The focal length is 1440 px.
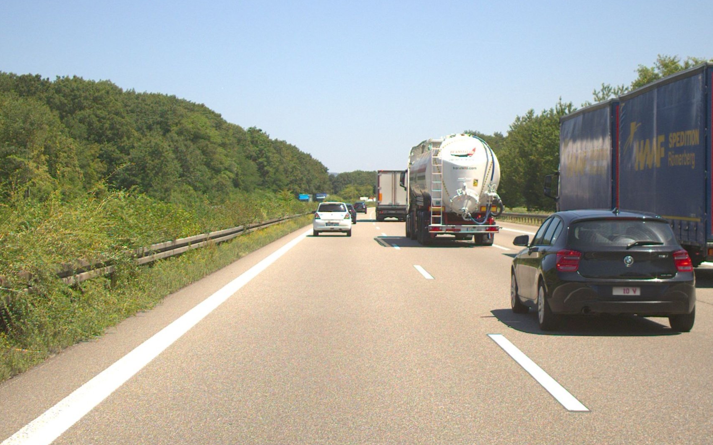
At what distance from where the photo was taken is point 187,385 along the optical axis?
1181 cm

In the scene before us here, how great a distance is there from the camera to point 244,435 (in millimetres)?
9349

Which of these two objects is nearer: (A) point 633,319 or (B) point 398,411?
(B) point 398,411

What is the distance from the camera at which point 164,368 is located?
13.0m

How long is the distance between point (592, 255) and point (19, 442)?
7.70m

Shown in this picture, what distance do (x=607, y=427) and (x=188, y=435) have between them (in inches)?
111

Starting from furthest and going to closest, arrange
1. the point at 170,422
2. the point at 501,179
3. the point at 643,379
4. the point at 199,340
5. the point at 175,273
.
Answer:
the point at 501,179 → the point at 175,273 → the point at 199,340 → the point at 643,379 → the point at 170,422

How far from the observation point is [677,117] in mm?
28650

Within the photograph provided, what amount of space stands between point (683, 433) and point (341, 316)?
957 cm

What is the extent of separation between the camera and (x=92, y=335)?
15438mm

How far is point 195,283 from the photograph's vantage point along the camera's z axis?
25.4 m

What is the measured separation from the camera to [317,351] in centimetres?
1457

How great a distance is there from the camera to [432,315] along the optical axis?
759 inches

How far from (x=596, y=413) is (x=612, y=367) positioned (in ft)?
9.76

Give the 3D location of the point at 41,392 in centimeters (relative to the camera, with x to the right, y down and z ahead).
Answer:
(-248, 133, 1133)

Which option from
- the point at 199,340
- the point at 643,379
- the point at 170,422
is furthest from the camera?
the point at 199,340

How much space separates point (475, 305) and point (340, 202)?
133 ft

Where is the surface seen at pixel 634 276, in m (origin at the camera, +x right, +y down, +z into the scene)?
(2.90, 0.56, 14.98)

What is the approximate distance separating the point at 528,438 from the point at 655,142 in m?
22.2

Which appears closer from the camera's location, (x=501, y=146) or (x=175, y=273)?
(x=175, y=273)

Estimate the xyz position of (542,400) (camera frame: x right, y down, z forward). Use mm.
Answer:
(1434, 1363, 11076)

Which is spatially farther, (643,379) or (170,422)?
(643,379)

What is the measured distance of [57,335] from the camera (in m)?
14.8
